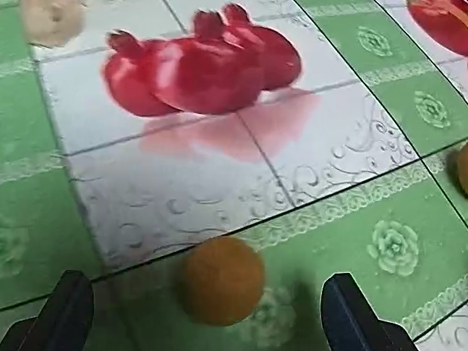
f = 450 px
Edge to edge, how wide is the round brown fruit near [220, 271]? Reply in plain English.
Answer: The round brown fruit near [220, 271]: about 0.9 inches.
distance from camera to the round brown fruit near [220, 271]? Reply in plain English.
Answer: The depth is 4.6 inches.
